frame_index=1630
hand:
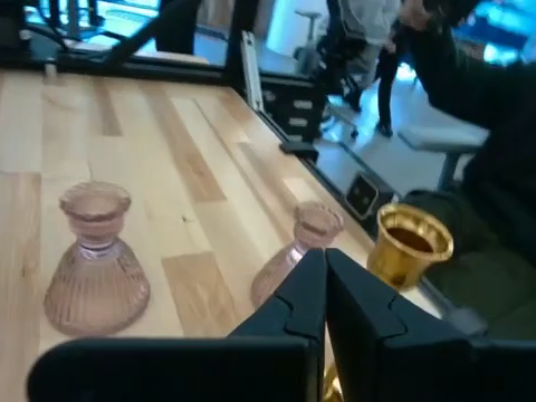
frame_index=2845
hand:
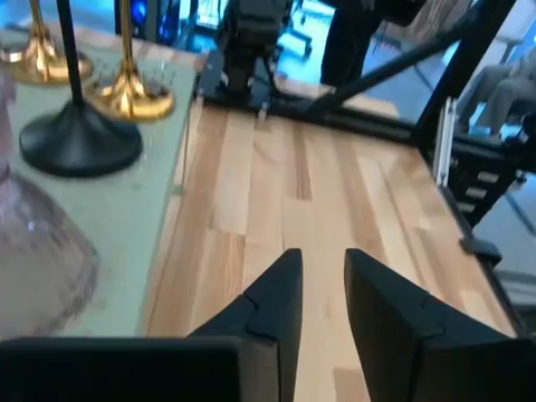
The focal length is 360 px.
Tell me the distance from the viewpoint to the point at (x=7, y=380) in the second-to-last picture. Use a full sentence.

The camera sees the point at (x=7, y=380) in the second-to-last picture at a depth of 223 mm.

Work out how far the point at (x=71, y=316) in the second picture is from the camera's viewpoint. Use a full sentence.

The distance between the camera and the point at (x=71, y=316) in the second picture comes out to 162 mm.

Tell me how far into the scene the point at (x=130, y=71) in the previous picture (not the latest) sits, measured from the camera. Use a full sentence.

The point at (x=130, y=71) in the previous picture (not the latest) appears at a camera distance of 650 mm.

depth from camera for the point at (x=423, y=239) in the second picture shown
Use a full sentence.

The camera is separated from the point at (x=423, y=239) in the second picture shown by 488 mm.

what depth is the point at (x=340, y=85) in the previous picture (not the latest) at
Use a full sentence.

In camera coordinates, the point at (x=340, y=85) in the previous picture (not the latest) has a depth of 848 mm.

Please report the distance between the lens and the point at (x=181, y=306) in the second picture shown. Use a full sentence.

Seen from the camera, the point at (x=181, y=306) in the second picture shown lies at a depth of 343 mm.

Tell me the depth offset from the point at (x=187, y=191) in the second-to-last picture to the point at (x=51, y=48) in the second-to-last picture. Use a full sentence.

Relative to the point at (x=187, y=191) in the second-to-last picture, the point at (x=51, y=48) in the second-to-last picture is further back by 191 mm.

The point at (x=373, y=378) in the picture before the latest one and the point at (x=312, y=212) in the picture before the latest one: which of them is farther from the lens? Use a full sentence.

Between the point at (x=373, y=378) in the picture before the latest one and the point at (x=312, y=212) in the picture before the latest one, the greater distance from the camera belongs to the point at (x=312, y=212) in the picture before the latest one.

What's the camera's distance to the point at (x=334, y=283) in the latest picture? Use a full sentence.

The point at (x=334, y=283) in the latest picture has a depth from the camera of 399 mm.

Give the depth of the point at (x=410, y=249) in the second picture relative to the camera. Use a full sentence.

Along the camera's viewing axis, the point at (x=410, y=249) in the second picture is 469 mm out.

